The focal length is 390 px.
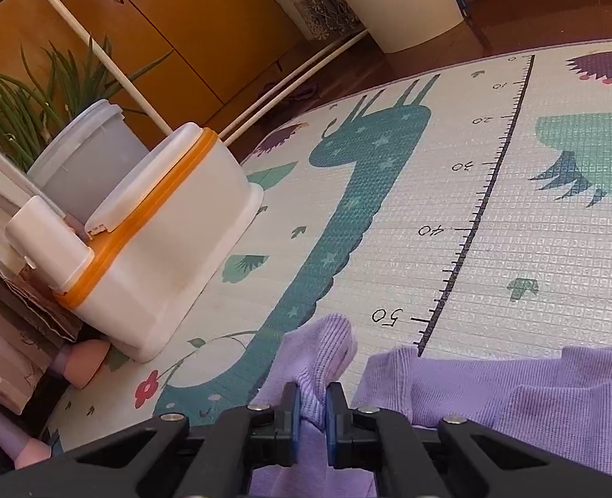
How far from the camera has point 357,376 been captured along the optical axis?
0.298m

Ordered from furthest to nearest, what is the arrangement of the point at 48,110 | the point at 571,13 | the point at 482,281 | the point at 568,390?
the point at 48,110 → the point at 571,13 → the point at 482,281 → the point at 568,390

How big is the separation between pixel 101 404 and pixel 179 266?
269 millimetres

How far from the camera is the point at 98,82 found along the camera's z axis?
0.954 m

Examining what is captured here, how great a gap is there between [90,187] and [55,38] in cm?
58.0

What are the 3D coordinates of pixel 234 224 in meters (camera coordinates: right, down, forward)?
(-0.119, -0.042, 0.655)

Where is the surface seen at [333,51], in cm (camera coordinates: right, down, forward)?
(9.2, -68.7, 125.5)

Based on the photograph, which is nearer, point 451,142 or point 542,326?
point 542,326

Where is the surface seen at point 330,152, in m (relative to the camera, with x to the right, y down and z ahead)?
(0.041, -0.167, 0.673)

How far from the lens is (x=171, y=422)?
0.279 ft

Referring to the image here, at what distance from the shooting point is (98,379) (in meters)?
0.634

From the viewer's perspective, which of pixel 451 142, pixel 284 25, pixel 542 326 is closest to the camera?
pixel 542 326

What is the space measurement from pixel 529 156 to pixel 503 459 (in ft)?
1.227

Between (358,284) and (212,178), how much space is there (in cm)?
35.0

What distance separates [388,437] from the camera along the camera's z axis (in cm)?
7.9

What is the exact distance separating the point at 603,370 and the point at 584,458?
0.052m

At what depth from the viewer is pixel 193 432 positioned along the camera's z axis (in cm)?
8.6

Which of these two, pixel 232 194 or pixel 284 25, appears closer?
pixel 232 194

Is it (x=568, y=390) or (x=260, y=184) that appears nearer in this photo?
(x=568, y=390)

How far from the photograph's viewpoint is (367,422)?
9.8 cm

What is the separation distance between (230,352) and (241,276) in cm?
14.0

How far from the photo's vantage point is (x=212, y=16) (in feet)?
4.237

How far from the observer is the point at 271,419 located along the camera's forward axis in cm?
10.2
